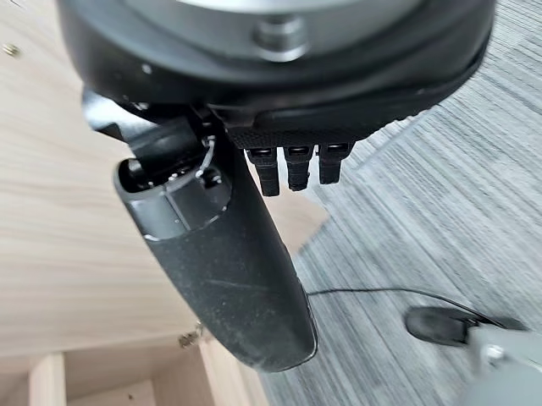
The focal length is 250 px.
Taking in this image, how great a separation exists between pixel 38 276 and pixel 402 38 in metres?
0.443

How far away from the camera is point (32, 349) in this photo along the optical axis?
0.377 m

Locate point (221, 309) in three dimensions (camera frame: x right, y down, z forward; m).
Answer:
(-0.014, 0.028, 0.072)

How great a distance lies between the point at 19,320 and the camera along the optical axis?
1.132 ft

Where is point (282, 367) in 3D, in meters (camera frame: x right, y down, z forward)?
(0.004, 0.055, 0.090)

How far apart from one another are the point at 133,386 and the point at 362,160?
0.813 meters

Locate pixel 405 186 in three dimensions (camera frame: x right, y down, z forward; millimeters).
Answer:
(331, -61, 627)

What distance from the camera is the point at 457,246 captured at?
545mm

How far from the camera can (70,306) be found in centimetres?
37.6

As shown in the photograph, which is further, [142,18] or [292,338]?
[292,338]

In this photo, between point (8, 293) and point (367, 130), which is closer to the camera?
point (367, 130)

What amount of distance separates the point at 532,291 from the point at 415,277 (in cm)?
19.3

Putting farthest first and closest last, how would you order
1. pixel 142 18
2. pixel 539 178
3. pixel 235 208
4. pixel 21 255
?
pixel 539 178, pixel 21 255, pixel 235 208, pixel 142 18

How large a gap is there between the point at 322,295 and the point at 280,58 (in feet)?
2.309

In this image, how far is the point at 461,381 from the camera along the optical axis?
49.0 cm

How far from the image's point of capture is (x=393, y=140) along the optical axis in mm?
666

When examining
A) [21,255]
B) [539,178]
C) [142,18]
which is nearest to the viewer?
[142,18]

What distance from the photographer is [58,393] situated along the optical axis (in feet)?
1.159

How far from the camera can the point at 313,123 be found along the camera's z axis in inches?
2.42

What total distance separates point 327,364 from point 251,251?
701mm

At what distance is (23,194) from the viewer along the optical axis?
266 mm

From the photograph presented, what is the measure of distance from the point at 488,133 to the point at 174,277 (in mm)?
734

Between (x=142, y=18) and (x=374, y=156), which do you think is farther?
(x=374, y=156)
